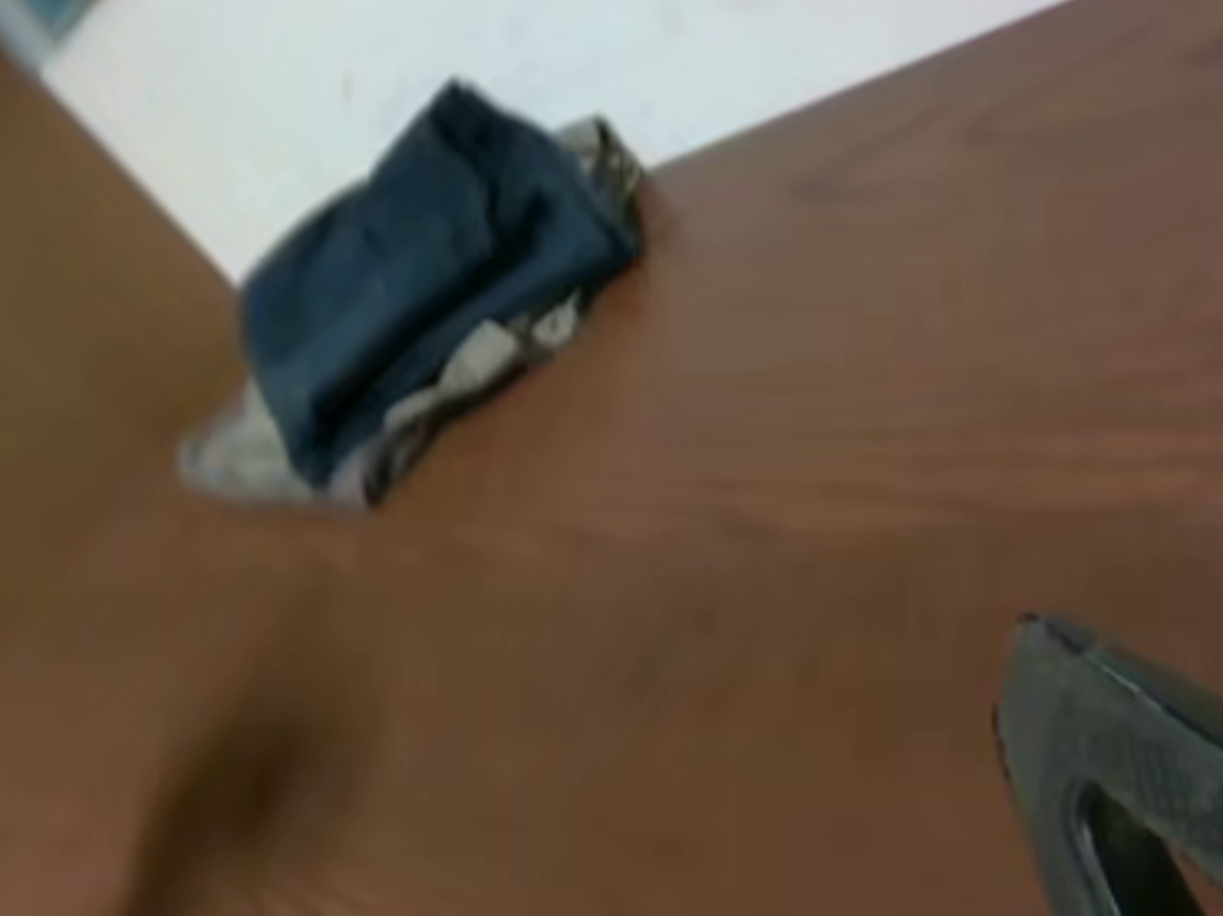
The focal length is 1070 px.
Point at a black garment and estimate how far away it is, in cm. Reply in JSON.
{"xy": [469, 235], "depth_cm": 66.3}
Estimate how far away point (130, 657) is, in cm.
69.9
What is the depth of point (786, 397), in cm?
44.1
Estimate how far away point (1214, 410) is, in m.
0.30
